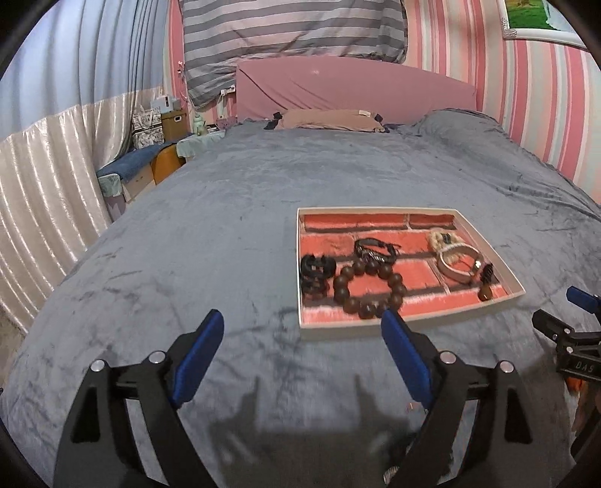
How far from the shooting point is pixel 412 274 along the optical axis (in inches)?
12.17

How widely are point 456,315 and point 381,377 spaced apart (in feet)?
0.38

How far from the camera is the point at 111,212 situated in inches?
46.34

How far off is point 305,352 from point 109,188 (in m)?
1.56

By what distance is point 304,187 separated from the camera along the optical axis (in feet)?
1.83

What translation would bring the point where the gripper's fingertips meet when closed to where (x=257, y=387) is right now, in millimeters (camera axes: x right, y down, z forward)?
(-42, 101, 59)

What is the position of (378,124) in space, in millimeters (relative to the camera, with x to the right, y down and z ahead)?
(520, -820, 1340)

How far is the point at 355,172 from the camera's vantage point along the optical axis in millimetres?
637

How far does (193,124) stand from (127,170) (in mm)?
818

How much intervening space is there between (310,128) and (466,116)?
1171mm

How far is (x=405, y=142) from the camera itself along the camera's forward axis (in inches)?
41.07

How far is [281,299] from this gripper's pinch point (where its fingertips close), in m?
0.16

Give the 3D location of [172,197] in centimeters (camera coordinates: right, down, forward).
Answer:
(-34.0, -13.0, 53.7)

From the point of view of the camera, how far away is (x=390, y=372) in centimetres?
19.7

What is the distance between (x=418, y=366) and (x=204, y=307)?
0.26 metres

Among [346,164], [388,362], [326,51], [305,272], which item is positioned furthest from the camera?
[326,51]

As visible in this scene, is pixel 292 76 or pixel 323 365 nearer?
pixel 323 365

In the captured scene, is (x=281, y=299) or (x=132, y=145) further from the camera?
(x=132, y=145)

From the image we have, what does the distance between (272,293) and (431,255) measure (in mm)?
262

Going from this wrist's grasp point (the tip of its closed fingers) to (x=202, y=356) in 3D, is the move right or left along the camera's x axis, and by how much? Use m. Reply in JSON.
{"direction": "left", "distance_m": 0.040}

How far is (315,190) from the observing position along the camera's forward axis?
540 mm

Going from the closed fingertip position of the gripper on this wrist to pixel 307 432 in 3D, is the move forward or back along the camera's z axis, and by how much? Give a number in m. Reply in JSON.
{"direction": "forward", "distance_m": 0.023}

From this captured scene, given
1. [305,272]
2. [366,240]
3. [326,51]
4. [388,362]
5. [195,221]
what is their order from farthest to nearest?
[326,51] > [195,221] > [366,240] > [305,272] > [388,362]

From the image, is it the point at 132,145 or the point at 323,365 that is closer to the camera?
the point at 323,365

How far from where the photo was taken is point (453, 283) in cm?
28.8

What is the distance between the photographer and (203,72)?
135.3cm

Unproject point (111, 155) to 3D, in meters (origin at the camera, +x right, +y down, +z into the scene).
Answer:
(-1.468, -0.705, 1.236)
